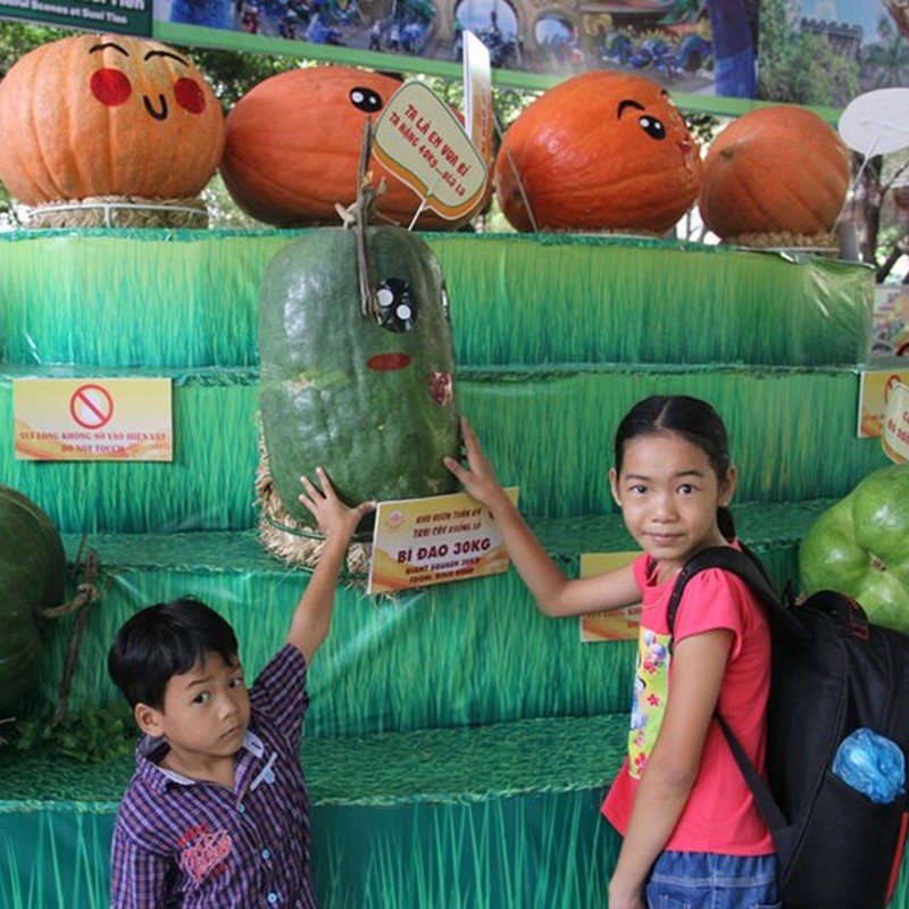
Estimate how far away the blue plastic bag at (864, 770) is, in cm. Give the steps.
Edge pixels: (837, 748), (906, 792)
Actual size ~ 10.0 cm
Size in the image = sqrt((906 - 837)**2 + (792 - 748)**2) = 82 px
Focal length ~ 1130 px
Distance from the camera = focal length * actual size / size in the image = 1130 * 10.0 / 82 = 137.8 cm
